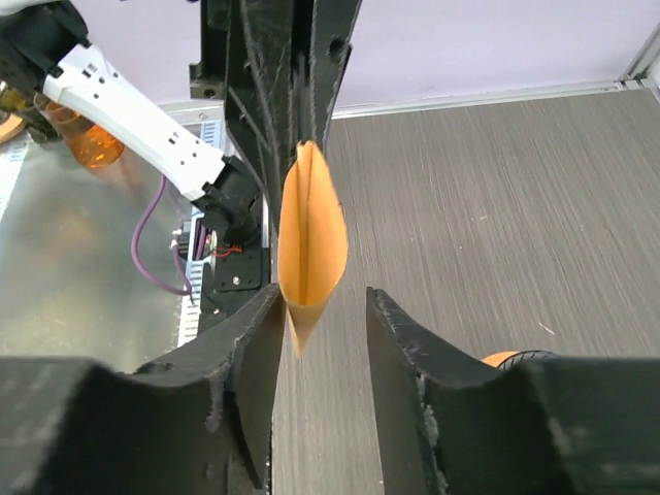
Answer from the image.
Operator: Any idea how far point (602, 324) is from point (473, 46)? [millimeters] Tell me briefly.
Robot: The estimated distance from point (473, 46) to point (602, 324) is 509 mm.
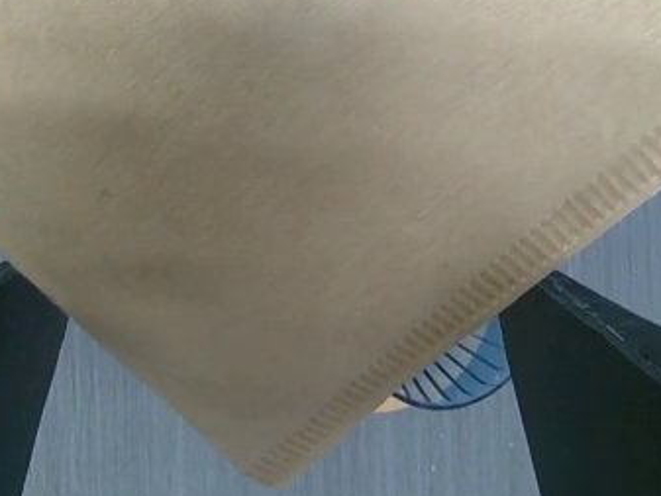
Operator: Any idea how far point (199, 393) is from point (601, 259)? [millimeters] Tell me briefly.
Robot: The estimated distance from point (601, 259) to point (199, 393) is 524 mm.
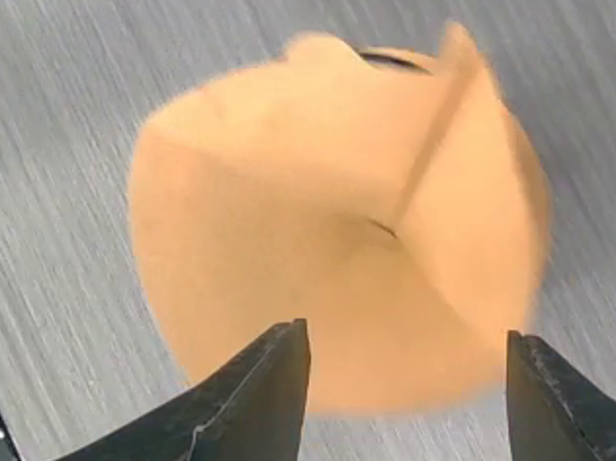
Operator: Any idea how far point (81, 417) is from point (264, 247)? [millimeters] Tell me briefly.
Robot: The estimated distance from point (264, 247) to point (81, 417) is 273 mm.
